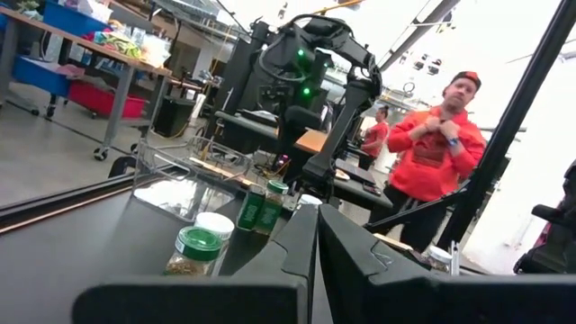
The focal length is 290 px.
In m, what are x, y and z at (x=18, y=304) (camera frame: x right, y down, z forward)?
(-0.258, 0.132, 0.274)

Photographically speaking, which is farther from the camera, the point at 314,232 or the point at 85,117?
the point at 85,117

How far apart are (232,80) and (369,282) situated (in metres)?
1.265

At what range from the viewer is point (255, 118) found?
138.2cm

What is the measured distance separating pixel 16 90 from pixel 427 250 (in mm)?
4800

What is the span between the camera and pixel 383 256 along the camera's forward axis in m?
0.066

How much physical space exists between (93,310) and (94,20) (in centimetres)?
340.9

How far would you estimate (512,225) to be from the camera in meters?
3.635

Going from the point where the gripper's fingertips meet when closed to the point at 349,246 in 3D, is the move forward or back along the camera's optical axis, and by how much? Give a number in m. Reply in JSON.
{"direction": "back", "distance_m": 0.039}

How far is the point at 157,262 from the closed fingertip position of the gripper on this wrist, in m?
0.370

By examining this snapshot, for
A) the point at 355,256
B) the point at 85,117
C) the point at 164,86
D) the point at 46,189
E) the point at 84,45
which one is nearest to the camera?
the point at 355,256

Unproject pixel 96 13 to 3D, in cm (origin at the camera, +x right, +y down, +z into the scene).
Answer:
(-180.8, -141.6, 269.0)

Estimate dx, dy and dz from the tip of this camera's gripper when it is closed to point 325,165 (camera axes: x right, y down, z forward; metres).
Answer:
(0.076, -0.018, 0.615)

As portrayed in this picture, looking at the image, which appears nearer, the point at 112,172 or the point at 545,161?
the point at 112,172

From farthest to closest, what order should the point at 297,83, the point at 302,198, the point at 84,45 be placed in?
the point at 84,45 > the point at 302,198 > the point at 297,83

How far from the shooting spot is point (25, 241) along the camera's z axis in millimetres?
349

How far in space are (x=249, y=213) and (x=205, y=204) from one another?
108mm

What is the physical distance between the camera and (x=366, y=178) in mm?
1366

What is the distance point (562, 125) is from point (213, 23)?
5.071 m

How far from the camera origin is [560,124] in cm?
344.8

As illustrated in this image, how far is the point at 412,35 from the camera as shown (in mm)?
3924

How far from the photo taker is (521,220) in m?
3.552

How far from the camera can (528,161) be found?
3666 mm

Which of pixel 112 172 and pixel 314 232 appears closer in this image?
pixel 314 232

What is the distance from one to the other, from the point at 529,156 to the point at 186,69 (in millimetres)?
5244

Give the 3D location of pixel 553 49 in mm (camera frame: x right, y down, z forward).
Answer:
(579, -253, 635)

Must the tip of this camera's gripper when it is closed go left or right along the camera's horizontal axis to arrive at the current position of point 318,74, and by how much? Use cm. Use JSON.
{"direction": "right", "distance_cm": 4.0}
